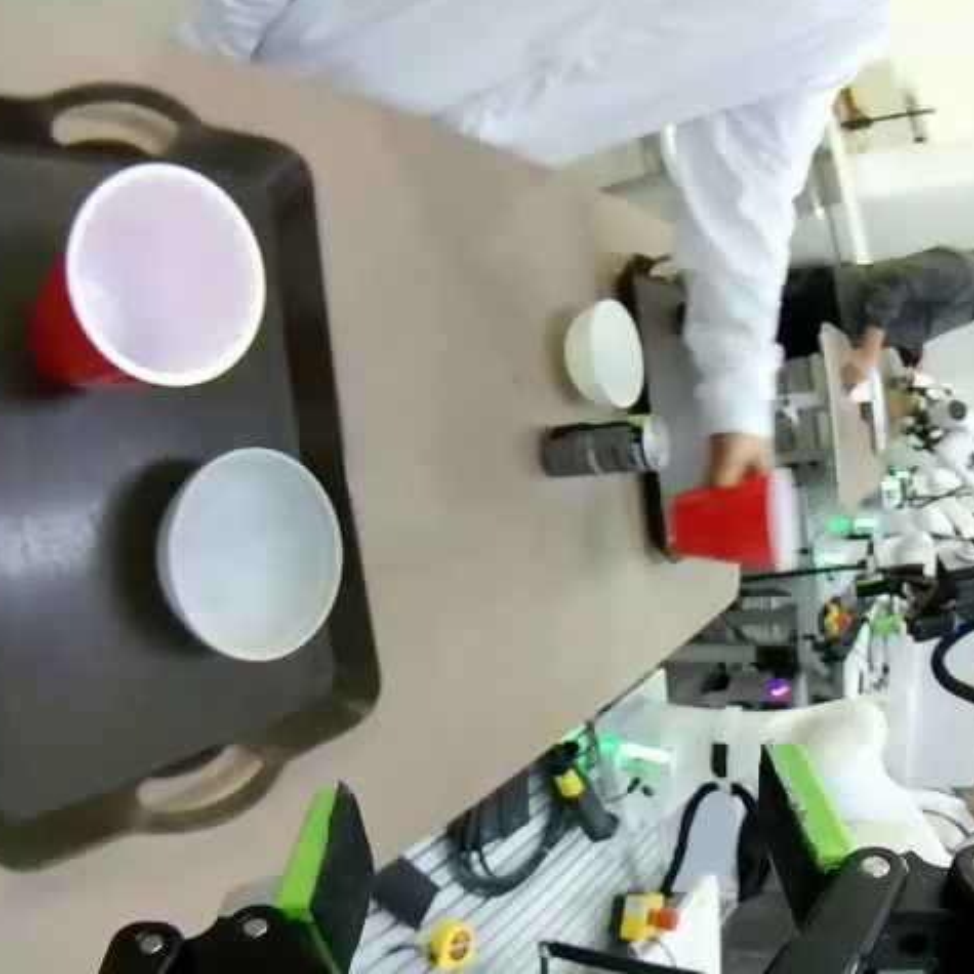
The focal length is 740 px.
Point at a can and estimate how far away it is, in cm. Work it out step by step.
Position in the image: (636, 441)
Edge pixels: (541, 448), (666, 443)
Apparent span = sqrt((666 - 541)^2 + (448 - 443)^2) = 125 px
Physical span: about 11.7 cm
Distance = focal length * physical span / apparent span = 740 * 11.7 / 125 = 69.3 cm
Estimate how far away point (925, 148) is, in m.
3.965
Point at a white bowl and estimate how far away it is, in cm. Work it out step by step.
Position in the image: (603, 349)
Edge pixels: (603, 300), (603, 404)
Apparent span = 404 - 300 = 104 px
Physical span: about 10.9 cm
Distance = focal length * physical span / apparent span = 740 * 10.9 / 104 = 77.6 cm
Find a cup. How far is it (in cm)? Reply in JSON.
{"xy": [152, 298], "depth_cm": 35.0}
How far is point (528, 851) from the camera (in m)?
0.897
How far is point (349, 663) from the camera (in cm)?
48.0
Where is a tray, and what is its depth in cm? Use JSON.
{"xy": [74, 692], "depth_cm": 32.7}
